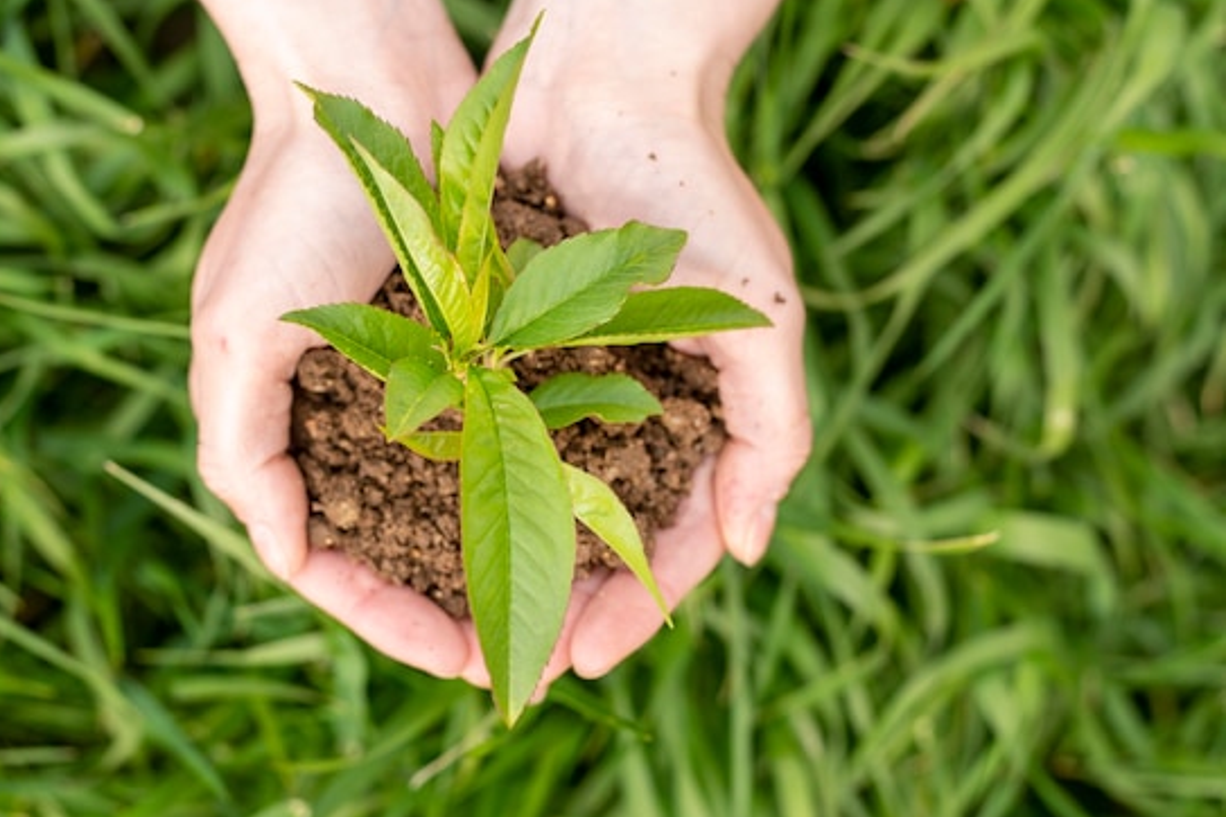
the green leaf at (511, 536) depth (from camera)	0.478 m
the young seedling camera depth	0.512 m
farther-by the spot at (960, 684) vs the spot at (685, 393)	0.165 m
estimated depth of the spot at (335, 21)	0.608 m
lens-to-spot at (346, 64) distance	0.604 m
